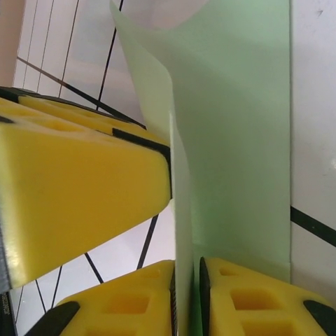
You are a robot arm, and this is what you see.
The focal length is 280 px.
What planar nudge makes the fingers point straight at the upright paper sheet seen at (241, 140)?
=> Right: 18mm and up: 38mm.
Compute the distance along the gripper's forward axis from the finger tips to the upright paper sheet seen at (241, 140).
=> 26mm.
